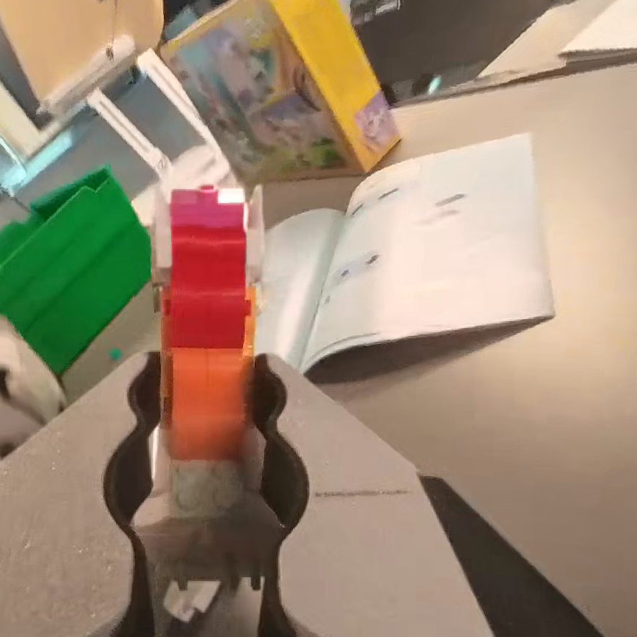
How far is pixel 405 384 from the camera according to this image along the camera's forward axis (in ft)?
0.895

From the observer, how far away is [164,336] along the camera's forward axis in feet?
0.421

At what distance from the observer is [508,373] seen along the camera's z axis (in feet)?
0.823

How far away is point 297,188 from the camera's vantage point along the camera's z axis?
0.538m

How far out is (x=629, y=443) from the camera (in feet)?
0.664

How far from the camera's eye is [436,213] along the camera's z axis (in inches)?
13.97

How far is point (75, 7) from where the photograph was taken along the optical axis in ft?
2.155

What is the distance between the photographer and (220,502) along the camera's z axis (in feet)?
0.400

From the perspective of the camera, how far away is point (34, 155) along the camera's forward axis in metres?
2.803
